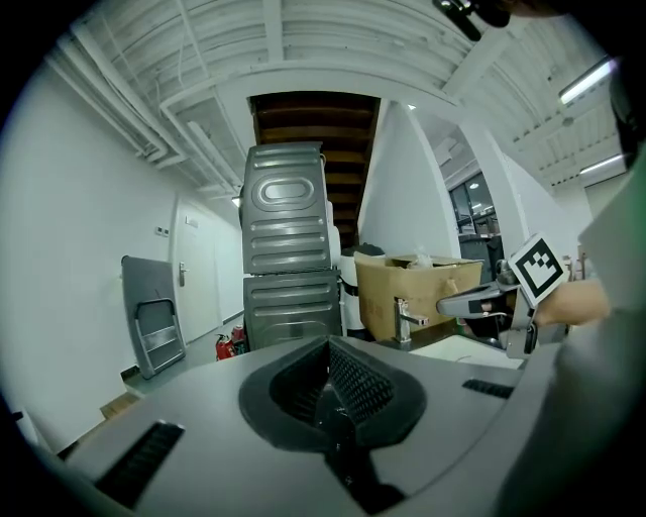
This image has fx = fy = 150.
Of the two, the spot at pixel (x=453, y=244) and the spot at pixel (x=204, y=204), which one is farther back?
the spot at pixel (x=204, y=204)

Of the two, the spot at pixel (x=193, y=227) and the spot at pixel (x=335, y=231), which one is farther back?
the spot at pixel (x=193, y=227)

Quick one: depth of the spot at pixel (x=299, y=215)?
803 mm

